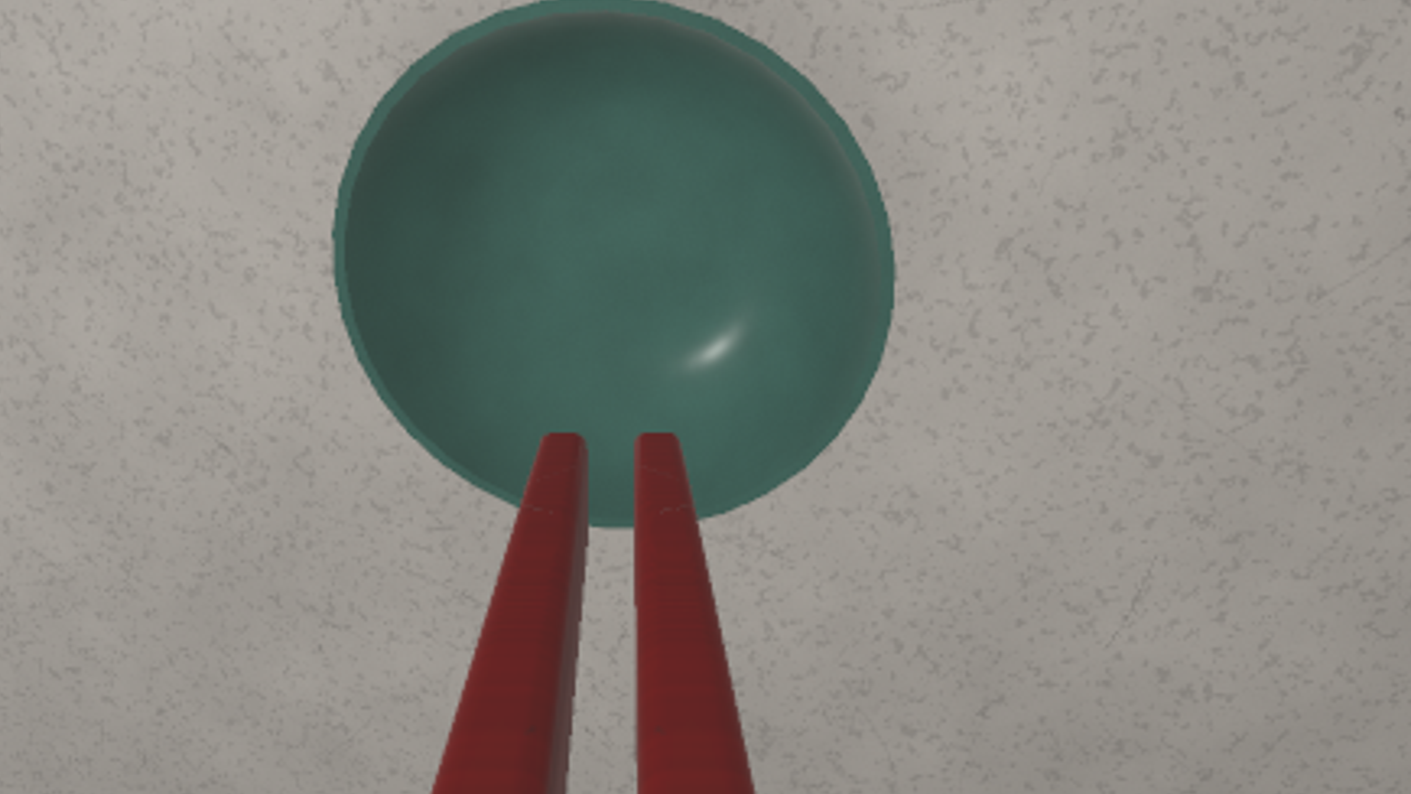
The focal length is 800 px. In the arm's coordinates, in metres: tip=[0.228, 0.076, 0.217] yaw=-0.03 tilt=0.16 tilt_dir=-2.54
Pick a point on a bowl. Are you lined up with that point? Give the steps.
Bowl: pixel (612, 252)
Going straight down, the gripper lands at: (675, 230)
Error right in the picture ≈ -0.018 m
Error up in the picture ≈ -0.008 m
Picture right, in the arm's axes = (cos(yaw), sin(yaw)) = (cos(-0.03), sin(-0.03)) = (1.000, -0.030)
Picture up, in the arm's axes = (-sin(yaw), cos(yaw)) = (0.030, 1.000)
Move = error right × picture right + error up × picture up = -0.018 × (1.000, -0.030) + (-0.008) × (0.030, 1.000) = (-0.018, -0.007) m
Goal = tip + move = (0.228, 0.076) + (-0.018, -0.007) = (0.210, 0.069) m
Length of the move = √((-0.018)² + (-0.007)²) = 0.019 m
Lined up (within 0.02 m)? 0.019 < 0.02, so yes
